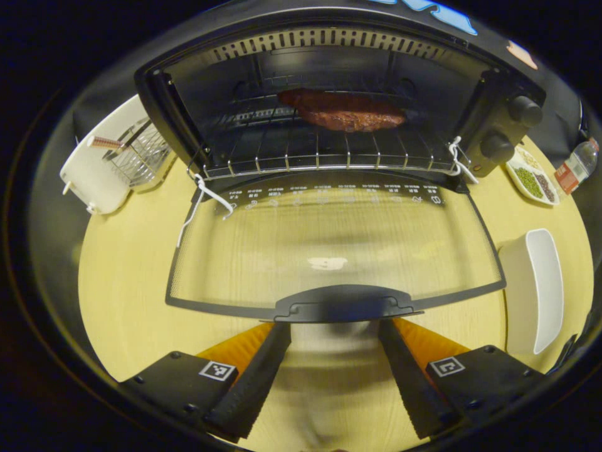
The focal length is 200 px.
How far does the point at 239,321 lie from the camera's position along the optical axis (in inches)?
5.91

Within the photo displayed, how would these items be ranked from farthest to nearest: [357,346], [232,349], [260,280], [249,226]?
[249,226] > [260,280] > [357,346] > [232,349]

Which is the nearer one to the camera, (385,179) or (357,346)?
(357,346)

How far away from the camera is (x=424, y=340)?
0.082 m

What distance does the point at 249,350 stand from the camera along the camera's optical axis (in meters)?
0.092

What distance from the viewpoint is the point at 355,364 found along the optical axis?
120 mm

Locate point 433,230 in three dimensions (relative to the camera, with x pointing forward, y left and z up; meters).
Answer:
(0.163, -0.127, -0.004)

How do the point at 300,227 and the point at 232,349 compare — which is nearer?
the point at 232,349

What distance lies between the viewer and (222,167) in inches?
7.07

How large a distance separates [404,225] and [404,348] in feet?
0.415

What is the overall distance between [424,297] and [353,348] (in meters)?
0.077

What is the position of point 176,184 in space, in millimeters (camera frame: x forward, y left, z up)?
(243, 181, 67)

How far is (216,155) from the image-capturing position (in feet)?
0.595

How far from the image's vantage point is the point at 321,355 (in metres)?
0.128

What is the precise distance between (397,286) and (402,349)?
0.242ft

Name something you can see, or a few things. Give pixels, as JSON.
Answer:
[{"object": "meat", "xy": [342, 112]}, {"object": "oven rack", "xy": [328, 154]}]

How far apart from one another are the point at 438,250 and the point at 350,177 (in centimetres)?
12.3

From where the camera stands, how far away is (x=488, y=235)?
14.8 cm
